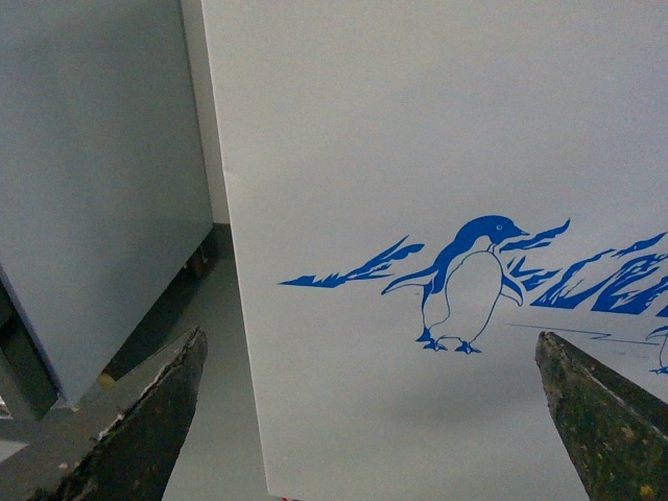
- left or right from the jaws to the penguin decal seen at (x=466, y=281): Right
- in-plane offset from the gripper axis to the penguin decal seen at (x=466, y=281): Right 95 mm; down 110 mm
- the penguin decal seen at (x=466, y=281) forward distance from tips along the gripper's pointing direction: 194 mm
